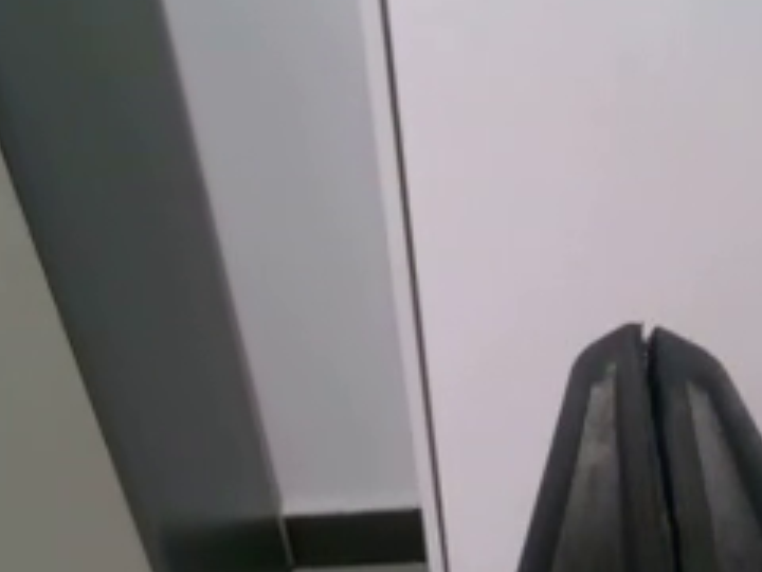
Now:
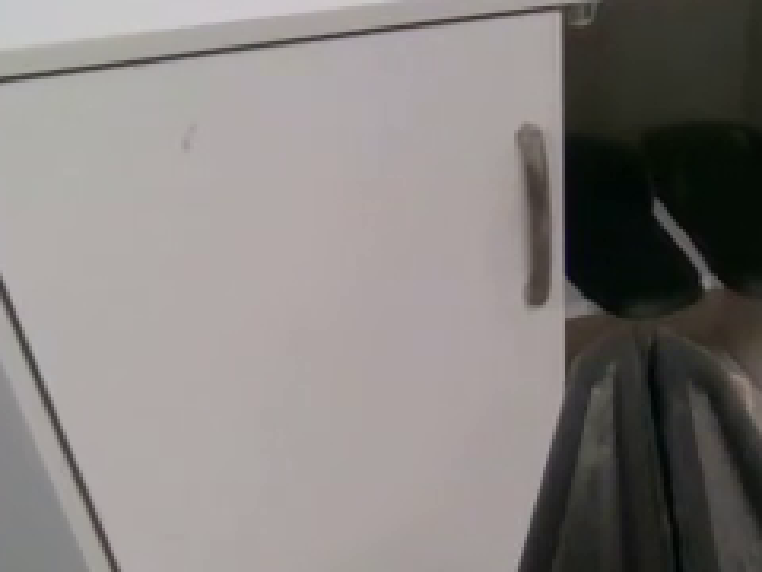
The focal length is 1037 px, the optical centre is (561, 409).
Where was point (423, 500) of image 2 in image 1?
[707, 274]
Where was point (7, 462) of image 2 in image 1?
[313, 244]
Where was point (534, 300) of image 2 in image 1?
out of view
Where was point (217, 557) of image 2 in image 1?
[509, 291]
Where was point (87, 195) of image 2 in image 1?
out of view
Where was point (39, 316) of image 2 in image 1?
[410, 4]
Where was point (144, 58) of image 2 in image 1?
out of view
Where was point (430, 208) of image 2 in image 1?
out of view
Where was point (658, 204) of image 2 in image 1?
out of view
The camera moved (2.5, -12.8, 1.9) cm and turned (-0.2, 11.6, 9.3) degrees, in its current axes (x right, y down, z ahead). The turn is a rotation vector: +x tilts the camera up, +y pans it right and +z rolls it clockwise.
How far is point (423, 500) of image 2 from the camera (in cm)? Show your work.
Match in image 1: (707, 274)
Lens distortion: small
Without the rotation = (707, 274) rotated by (0.2, -11.6, -9.3) degrees = (473, 266)
Disparity in y = 266 - 500 = -234 px
Pixels from centre = 266 - 409 = -143 px
Depth = (focal length × move down - pixels from centre × move ahead) / disparity = (1037 × (-12.8) - (-143) × 1.9) / (-234) = (-13273.6 - (-271.7)) / (-234) = -13001.9 / (-234) = 55.6 cm
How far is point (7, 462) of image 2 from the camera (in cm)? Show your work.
Match in image 1: (313, 244)
Lens distortion: small
Without the rotation = (313, 244) rotated by (0.2, -11.6, -9.3) degrees = (51, 291)
Disparity in y = 291 - 462 = -171 px
Pixels from centre = 291 - 409 = -118 px
Depth = (focal length × move down - pixels from centre × move ahead) / disparity = (1037 × (-12.8) - (-118) × 1.9) / (-171) = (-13273.6 - (-224.2)) / (-171) = -13049.4 / (-171) = 76.3 cm
